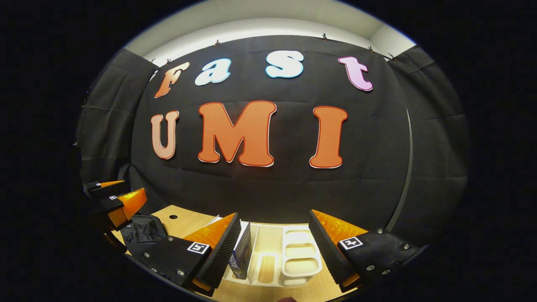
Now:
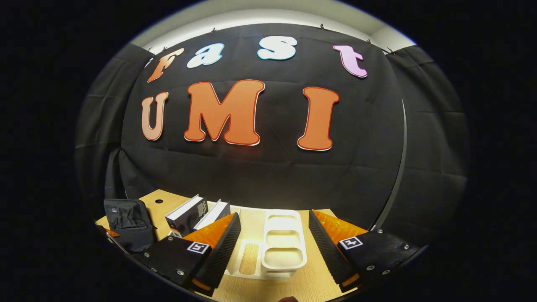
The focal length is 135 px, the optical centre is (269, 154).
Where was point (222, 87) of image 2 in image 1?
[234, 108]
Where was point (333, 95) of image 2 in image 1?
[342, 113]
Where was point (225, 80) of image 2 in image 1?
[236, 100]
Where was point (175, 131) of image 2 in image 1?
[188, 151]
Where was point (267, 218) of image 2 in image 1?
[284, 233]
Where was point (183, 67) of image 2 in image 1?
[191, 83]
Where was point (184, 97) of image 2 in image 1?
[195, 117]
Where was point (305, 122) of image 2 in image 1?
[316, 142]
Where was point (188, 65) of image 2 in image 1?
[197, 82]
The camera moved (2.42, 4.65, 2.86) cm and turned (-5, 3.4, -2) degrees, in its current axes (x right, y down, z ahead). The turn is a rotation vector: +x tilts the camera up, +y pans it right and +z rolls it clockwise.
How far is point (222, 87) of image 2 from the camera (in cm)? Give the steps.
Match in image 1: (234, 108)
Lens distortion: too large to triangulate
Depth by eye ≈ 50.8 cm
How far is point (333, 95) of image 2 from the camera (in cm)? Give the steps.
Match in image 1: (342, 113)
Lens distortion: too large to triangulate
Depth by eye ≈ 48.8 cm
